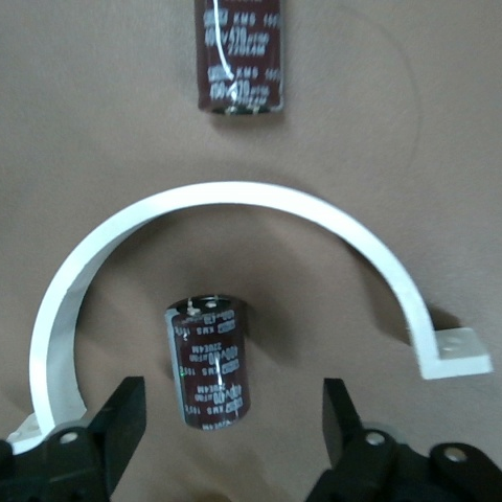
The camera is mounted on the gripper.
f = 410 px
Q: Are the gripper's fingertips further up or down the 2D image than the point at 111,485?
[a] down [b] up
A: [b] up
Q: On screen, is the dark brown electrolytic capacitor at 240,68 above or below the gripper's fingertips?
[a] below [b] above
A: [b] above
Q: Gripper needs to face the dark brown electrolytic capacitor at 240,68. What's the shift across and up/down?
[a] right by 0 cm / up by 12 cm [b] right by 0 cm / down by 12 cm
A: [a] right by 0 cm / up by 12 cm
